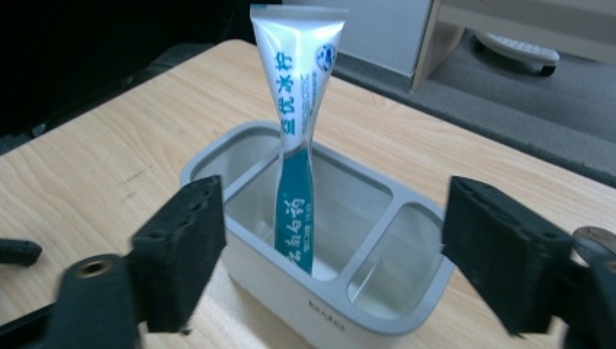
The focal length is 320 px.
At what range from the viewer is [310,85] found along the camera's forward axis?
0.151m

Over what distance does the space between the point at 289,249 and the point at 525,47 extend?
180.7cm

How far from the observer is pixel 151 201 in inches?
12.20

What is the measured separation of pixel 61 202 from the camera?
1.014 feet

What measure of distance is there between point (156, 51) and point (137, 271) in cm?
161.9

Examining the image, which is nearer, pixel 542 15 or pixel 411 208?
pixel 411 208

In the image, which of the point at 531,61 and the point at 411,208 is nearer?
the point at 411,208

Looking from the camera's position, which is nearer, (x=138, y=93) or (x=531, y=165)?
(x=531, y=165)

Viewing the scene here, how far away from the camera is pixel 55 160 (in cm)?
34.7

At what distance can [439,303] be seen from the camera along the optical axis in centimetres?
24.5

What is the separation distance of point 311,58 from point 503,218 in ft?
0.359

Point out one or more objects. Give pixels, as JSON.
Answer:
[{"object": "grey holder", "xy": [407, 306]}]

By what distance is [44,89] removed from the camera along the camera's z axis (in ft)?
3.806

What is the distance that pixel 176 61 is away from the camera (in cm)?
154.3

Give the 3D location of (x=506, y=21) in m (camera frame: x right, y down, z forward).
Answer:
(0.691, -0.533, 1.089)

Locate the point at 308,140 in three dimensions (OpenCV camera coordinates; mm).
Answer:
(1, -18, 164)

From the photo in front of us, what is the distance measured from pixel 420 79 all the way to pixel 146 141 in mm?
1327

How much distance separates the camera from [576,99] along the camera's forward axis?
4.614ft
